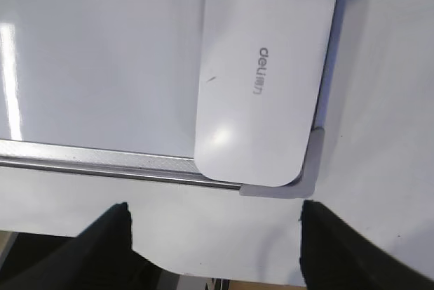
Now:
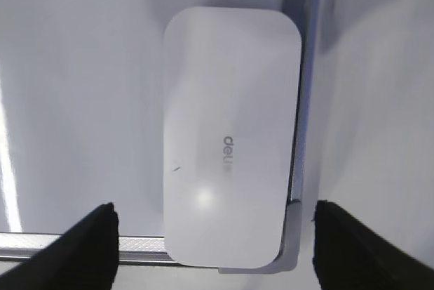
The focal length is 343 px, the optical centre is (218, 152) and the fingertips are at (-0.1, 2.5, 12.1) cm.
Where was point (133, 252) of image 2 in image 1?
[160, 170]
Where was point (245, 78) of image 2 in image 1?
out of view
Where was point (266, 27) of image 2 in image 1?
out of view
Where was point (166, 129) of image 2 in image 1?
[204, 38]
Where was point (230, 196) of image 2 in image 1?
[260, 110]
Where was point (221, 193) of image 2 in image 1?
[251, 108]
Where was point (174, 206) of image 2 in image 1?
[207, 117]
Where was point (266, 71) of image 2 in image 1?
out of view
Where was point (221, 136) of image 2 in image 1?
[257, 47]
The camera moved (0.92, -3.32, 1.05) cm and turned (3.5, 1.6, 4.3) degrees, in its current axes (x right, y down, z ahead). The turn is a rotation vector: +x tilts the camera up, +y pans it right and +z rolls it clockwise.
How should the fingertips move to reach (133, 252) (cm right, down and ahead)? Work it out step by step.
In image 1: (160, 170)
Lens distortion: small
With the camera's turn undone = (160, 170) rotated by (-3.5, -1.6, -4.3) degrees = (152, 196)
Shift in y = 196 - 252 = -56 px
Pixels from centre = 196 - 152 = 44 px
Depth = (focal length * move down - pixels from centre * move ahead) / shift = (343 * (-3.32) - 44 * 1.05) / (-56) = (-1138.76 - 46.2) / (-56) = -1184.96 / (-56) = 21.2 cm
Right of the camera = (x - centre x) * depth / focal length = (133 - 218) * 21.2 / 343 = -5.3 cm
Down from the camera = (y - centre y) * depth / focal length = (252 - 152) * 21.2 / 343 = 6.2 cm
From the fingertips = (right, down, depth) - fingertips = (-5.3, 6.2, 21.2) - (-0.1, 2.5, 12.1) = (-5.2, 3.7, 9.1) cm
If I closed now, would that point be between the fingertips? no
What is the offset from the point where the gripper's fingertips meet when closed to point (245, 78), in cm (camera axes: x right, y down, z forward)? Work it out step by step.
In image 1: out of view, so can't triangulate
Depth by eye ≈ 15.3 cm
Right of the camera = (x - centre x) * depth / focal length = (245 - 218) * 15.3 / 343 = 1.2 cm
Down from the camera = (y - centre y) * depth / focal length = (78 - 152) * 15.3 / 343 = -3.3 cm
From the fingertips = (right, down, depth) - fingertips = (1.2, -3.3, 15.3) - (-0.1, 2.5, 12.1) = (1.3, -5.8, 3.2) cm
If I closed now, would that point be between the fingertips? no
